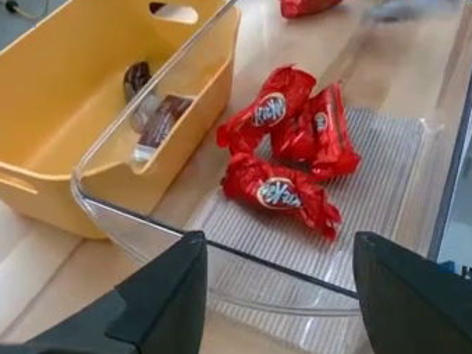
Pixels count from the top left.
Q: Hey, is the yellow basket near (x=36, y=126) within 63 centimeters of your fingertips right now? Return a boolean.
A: true
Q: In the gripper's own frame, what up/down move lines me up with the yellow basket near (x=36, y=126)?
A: down: 3.1 centimeters
